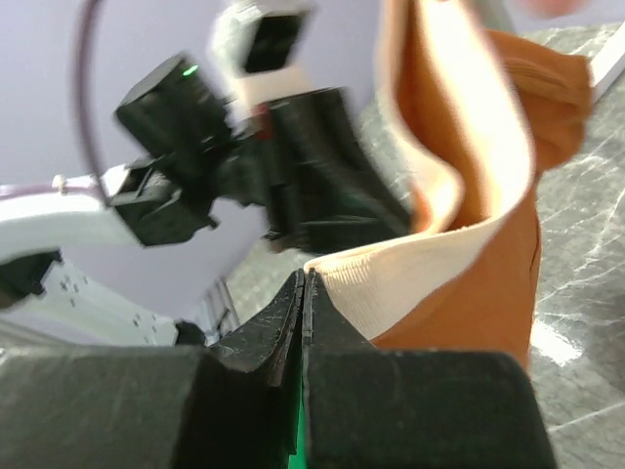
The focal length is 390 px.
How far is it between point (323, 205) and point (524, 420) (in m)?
0.223

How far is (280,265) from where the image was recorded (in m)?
0.756

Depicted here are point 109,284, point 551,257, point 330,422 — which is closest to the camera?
point 330,422

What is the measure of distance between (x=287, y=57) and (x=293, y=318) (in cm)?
19.7

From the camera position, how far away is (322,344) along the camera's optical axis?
0.079 meters

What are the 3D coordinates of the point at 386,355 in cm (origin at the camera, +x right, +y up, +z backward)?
(0.6, -1.1, -3.4)

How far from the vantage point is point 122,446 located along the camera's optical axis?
0.029 m

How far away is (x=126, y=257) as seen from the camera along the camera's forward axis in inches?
31.95

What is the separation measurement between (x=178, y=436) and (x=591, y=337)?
394 mm

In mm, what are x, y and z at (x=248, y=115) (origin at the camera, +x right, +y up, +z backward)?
(-43, 70, -231)

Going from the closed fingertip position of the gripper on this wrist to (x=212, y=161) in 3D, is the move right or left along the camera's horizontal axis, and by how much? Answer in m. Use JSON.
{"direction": "left", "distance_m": 0.079}

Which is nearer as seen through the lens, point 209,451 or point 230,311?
point 209,451

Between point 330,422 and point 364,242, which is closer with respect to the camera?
point 330,422

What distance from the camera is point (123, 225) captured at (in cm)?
34.1

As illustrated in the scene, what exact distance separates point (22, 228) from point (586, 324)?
52.3cm

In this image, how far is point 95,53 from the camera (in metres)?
0.659

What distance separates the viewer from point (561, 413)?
31.6cm

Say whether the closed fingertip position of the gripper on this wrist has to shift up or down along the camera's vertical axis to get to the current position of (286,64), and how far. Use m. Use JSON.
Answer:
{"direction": "up", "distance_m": 0.127}

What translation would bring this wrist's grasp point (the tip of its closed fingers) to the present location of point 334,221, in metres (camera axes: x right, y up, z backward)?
(0.015, 0.026, -0.100)

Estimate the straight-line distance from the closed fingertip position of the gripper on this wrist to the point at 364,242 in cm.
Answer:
9.9

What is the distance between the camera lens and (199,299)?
913mm

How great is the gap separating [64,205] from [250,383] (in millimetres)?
378

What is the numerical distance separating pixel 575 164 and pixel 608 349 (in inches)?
8.28

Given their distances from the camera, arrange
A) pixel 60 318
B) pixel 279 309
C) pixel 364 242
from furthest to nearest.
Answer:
pixel 60 318
pixel 364 242
pixel 279 309

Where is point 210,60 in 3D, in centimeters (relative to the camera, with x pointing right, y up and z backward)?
(-21.0, 33.0, -73.1)

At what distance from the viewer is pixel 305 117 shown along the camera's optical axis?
9.00 inches

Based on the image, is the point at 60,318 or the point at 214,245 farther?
the point at 214,245
